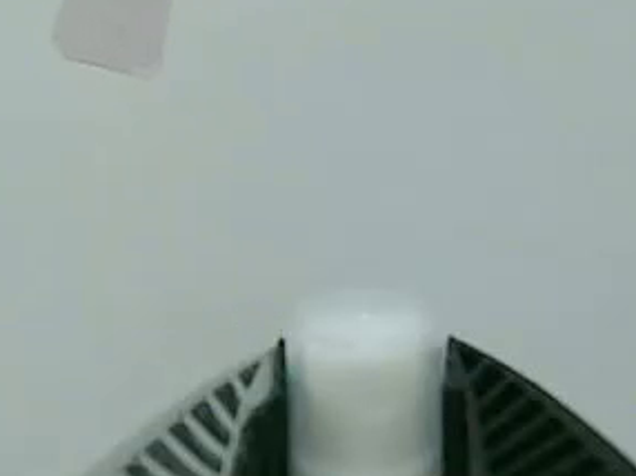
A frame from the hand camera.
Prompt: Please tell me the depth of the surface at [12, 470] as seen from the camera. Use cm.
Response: 53.6 cm

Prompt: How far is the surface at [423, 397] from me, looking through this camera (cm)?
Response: 12.6 cm

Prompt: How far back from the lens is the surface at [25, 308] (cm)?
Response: 52.7 cm

